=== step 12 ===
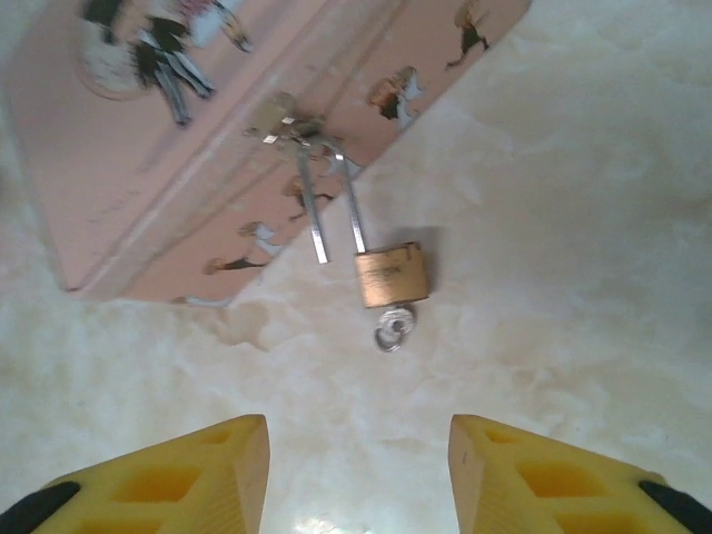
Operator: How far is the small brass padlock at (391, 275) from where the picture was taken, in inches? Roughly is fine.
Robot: about 8 in
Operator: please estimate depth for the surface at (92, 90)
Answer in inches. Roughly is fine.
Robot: about 8 in
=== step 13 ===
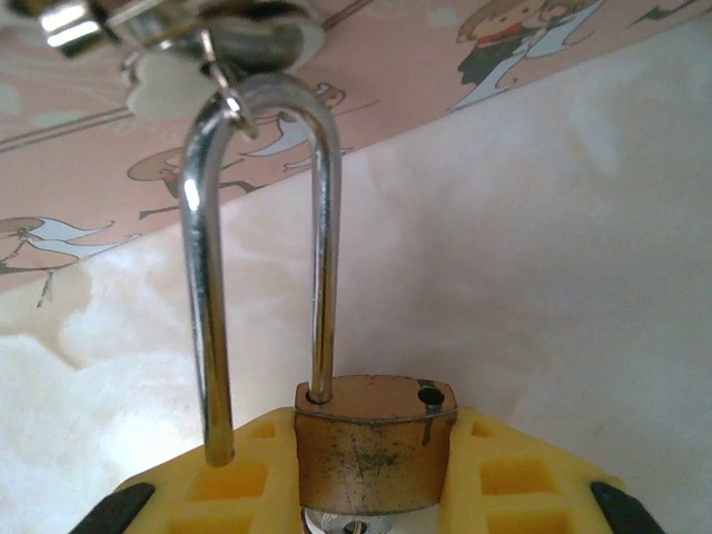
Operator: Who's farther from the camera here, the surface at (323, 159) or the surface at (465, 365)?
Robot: the surface at (465, 365)
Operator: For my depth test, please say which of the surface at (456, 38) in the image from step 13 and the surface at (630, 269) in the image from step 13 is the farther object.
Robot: the surface at (630, 269) in the image from step 13
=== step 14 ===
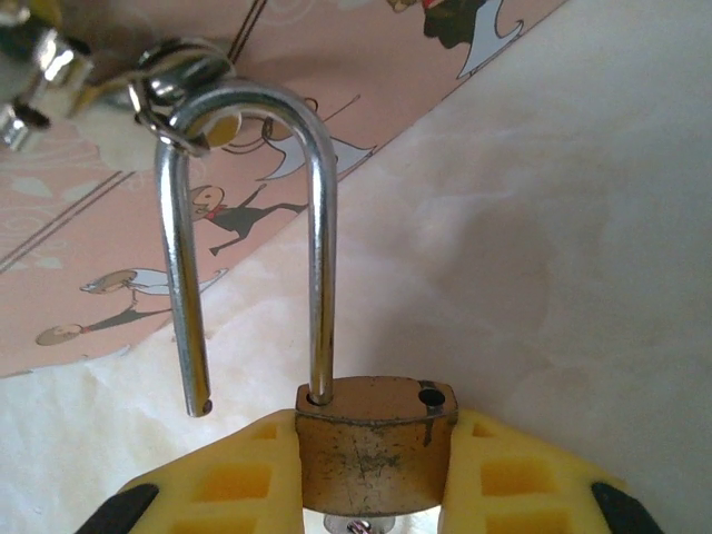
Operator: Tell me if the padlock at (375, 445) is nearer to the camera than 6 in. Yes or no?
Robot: yes
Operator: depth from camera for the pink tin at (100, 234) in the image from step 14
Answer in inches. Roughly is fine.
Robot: about 3 in
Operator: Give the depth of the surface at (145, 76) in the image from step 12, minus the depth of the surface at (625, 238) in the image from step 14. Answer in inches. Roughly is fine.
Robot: 4 in
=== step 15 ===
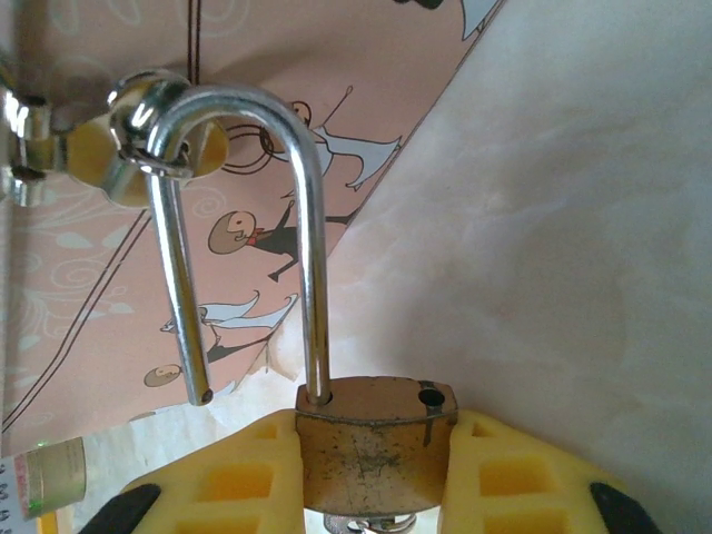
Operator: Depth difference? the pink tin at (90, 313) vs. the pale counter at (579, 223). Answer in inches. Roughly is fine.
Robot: about 1 in
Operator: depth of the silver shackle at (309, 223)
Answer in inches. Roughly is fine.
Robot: about 3 in
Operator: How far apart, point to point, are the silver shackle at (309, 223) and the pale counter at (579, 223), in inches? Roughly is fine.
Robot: about 2 in
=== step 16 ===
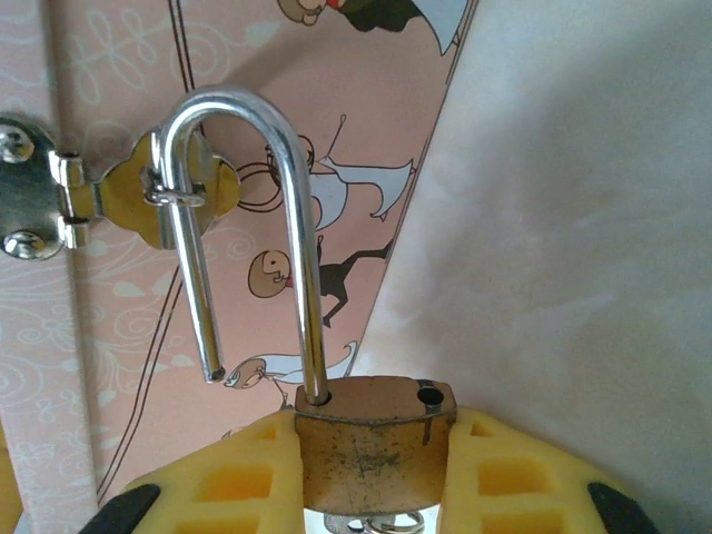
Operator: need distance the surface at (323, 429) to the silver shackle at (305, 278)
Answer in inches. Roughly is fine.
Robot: about 1 in
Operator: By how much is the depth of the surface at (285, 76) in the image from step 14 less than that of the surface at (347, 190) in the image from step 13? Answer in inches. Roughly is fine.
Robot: 1 in
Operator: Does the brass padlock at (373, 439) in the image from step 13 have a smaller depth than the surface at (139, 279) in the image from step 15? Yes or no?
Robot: yes
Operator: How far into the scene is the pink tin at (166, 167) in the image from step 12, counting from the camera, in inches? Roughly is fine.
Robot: about 7 in
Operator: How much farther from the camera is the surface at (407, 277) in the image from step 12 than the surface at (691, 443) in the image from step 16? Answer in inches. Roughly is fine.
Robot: 5 in
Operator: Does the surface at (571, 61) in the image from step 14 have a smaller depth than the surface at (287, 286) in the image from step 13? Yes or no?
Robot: yes
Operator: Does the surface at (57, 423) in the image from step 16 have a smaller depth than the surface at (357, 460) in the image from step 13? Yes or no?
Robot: no
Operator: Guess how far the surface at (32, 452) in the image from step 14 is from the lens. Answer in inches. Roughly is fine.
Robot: about 7 in
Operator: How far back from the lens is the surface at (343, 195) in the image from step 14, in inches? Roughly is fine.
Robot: about 4 in
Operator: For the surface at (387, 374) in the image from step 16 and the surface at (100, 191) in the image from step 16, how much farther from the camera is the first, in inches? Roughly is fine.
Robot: about 2 in
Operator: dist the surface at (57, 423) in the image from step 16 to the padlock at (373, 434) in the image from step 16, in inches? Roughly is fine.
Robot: about 3 in
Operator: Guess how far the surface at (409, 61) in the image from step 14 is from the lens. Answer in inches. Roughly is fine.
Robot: about 3 in
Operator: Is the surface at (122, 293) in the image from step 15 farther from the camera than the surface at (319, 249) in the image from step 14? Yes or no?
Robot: yes
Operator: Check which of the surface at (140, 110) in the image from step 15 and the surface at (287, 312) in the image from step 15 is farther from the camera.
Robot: the surface at (287, 312) in the image from step 15
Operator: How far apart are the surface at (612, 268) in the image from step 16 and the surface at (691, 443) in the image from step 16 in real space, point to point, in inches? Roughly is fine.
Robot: about 1 in
